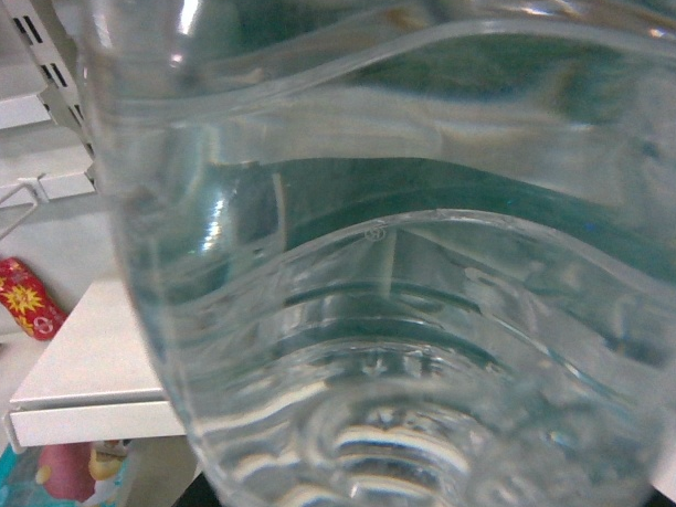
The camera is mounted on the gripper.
Depth reading at the surface at (0, 170), in centimeters? Digits only.
Answer:
58.5
Is the surface at (114, 371) nearer to the camera than the surface at (38, 308), or the other way round?
Answer:
surface at (114, 371)
For this image, determine the depth of the surface at (73, 105). I need it in centimeters. Digits only.
Answer:
54.8
How far is the surface at (38, 308) away from the surface at (71, 44), in centimeters? Digits only.
Answer:
43.5
Assess if the surface at (59, 185) is at a larger distance from the camera than the surface at (127, 375). Yes or no?
Answer:
yes
For this image, determine the depth of the surface at (71, 44). I need it in centimeters. Digits only.
Answer:
52.3
Estimate the real-world distance between the surface at (59, 185) and the surface at (114, 371). I need it in centimeters. Digits only.
Answer:
35.8
